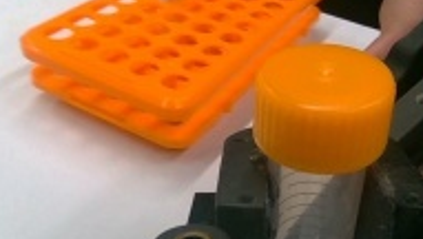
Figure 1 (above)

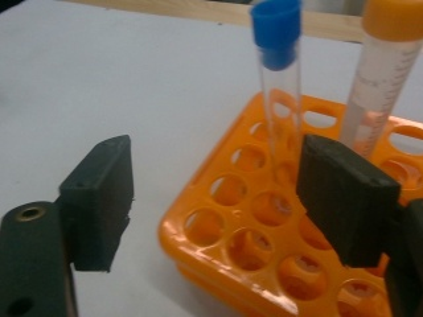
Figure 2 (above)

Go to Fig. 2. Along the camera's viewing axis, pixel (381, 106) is 108 millimeters out.
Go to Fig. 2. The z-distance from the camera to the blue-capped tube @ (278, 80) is 106 millimeters.
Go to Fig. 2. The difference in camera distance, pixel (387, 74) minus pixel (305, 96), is -82 millimeters.
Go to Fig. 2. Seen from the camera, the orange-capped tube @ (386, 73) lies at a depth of 97 millimeters.
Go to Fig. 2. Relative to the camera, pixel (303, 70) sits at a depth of 278 millimeters.
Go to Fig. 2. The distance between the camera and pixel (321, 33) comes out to 351 millimeters.
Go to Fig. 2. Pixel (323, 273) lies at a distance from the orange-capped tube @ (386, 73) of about 76 millimeters.
